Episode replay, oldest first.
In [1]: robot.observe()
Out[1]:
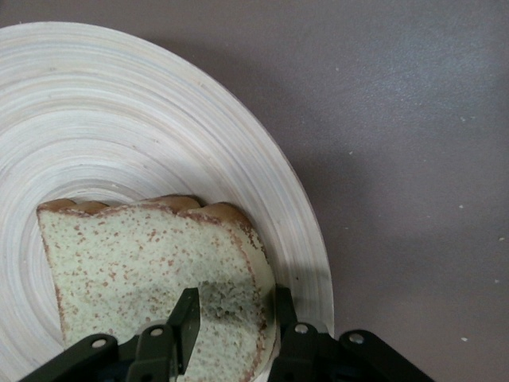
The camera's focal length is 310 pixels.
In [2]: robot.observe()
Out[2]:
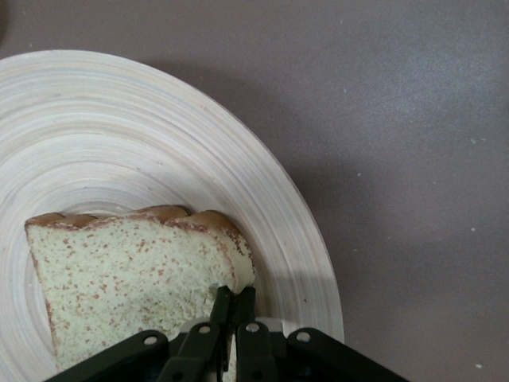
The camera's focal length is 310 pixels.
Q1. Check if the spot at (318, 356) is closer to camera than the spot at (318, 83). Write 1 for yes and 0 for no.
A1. 1

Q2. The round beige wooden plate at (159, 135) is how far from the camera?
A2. About 15.8 cm.

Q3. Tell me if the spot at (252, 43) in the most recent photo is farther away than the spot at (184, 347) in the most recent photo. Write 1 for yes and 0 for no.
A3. 1

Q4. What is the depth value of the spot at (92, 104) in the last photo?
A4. About 16.0 cm.

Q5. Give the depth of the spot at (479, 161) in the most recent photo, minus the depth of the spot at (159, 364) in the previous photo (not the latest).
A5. 6.8 cm.

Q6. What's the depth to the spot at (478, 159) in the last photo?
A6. About 15.8 cm.

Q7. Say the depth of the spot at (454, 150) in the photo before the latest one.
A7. About 16.3 cm.

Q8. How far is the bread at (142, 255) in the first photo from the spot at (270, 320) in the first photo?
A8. About 7.6 cm.

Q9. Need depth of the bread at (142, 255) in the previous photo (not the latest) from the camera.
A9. About 16.6 cm.

